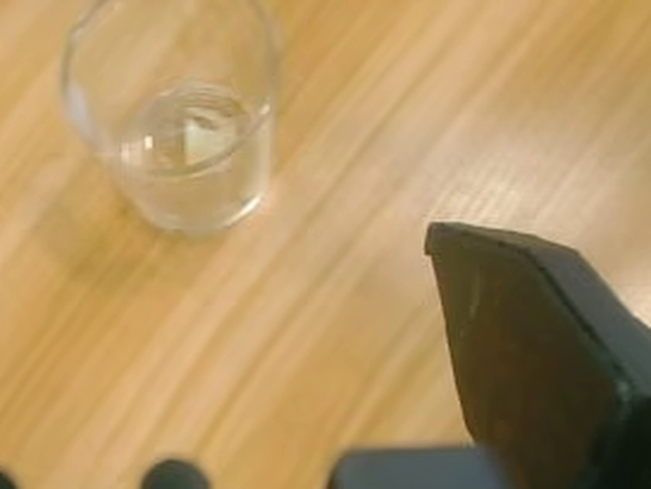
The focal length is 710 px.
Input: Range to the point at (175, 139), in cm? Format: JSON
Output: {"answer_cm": 31.2}
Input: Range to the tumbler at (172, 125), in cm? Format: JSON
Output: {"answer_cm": 31.4}
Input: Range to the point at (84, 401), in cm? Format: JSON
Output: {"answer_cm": 28.3}
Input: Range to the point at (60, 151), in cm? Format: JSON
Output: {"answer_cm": 30.9}
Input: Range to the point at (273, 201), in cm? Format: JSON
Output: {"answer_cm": 30.9}
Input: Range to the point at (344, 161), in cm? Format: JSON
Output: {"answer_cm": 31.4}
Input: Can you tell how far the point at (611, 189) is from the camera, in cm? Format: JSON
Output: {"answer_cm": 31.7}
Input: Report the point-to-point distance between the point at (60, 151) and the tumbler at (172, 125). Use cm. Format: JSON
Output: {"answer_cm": 5.2}
